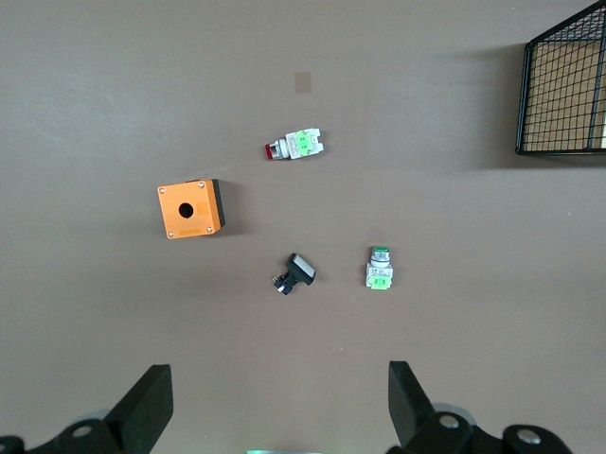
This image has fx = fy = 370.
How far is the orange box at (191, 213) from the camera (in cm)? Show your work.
Actual size ~ 7.7 cm
Edge pixels: (187, 182), (195, 235)
Apparent size = sqrt((195 - 187)**2 + (235 - 182)**2) = 54 px
Distance from the camera = focal length * actual size / apparent size = 370 * 7.7 / 54 = 52.8 cm
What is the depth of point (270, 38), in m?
0.53
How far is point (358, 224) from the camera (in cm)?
58.1
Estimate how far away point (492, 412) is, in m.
0.64
